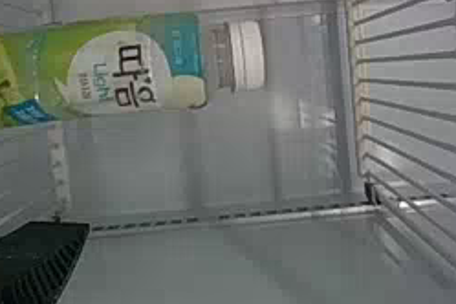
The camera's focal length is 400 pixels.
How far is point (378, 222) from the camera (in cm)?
32.1
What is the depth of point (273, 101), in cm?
39.0
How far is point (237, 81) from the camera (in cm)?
21.9
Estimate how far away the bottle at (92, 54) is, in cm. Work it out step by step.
Physical size: about 5.1 cm
Edge pixels: (89, 20), (99, 113)
Size in pixels = sqrt((99 - 89)^2 + (113 - 20)^2) = 94 px
Distance from the camera = focal length * physical size / size in pixels = 400 * 5.1 / 94 = 21.7 cm
